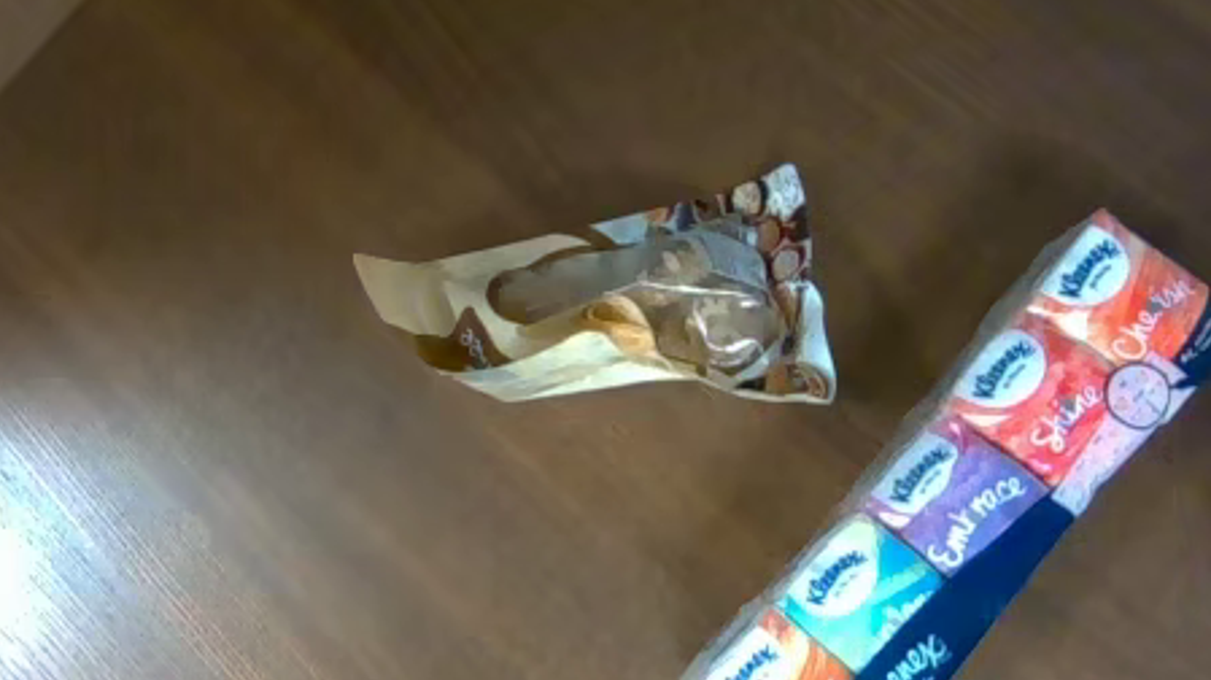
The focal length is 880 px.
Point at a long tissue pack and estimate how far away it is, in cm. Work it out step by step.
Location: (1109, 335)
Edge pixels: (894, 446), (1033, 565)
Apparent span = sqrt((1033 - 894)**2 + (565 - 446)**2) = 183 px
Real span ~ 7.0 cm
Depth = focal length * real span / apparent span = 880 * 7.0 / 183 = 33.7 cm
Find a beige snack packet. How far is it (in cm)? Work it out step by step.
Location: (664, 295)
Edge pixels: (426, 363), (812, 282)
Apparent span = sqrt((812 - 426)**2 + (363 - 282)**2) = 394 px
Real span ~ 17.6 cm
Depth = focal length * real span / apparent span = 880 * 17.6 / 394 = 39.3 cm
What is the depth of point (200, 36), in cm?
48.5
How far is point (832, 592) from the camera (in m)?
0.355
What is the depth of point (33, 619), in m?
0.464
